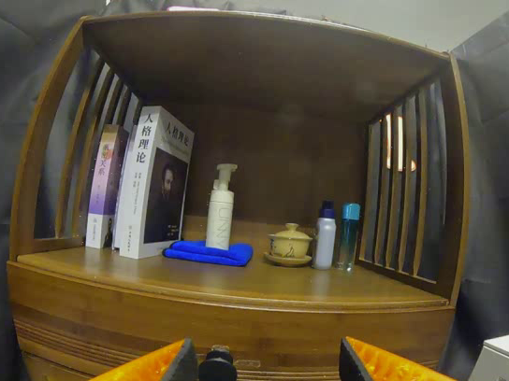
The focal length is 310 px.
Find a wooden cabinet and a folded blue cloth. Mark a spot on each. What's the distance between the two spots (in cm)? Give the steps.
Wooden cabinet: at (231, 314), depth: about 27.9 cm
Folded blue cloth: at (210, 252), depth: about 48.7 cm
Difference in the image plane: about 7.1 cm
Depth difference = 48.7 - 27.9 = 20.8 cm
Straight-line distance = sqrt(difference in the image plane^2 + depth difference^2) = sqrt(7.1^2 + 20.8^2) = 22.0 cm
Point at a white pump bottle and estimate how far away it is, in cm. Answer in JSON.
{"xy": [220, 206], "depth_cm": 54.0}
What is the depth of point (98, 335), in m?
0.262
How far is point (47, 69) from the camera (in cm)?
80.4
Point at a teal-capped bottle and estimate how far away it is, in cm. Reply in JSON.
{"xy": [349, 236], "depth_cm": 56.6}
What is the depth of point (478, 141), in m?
1.041
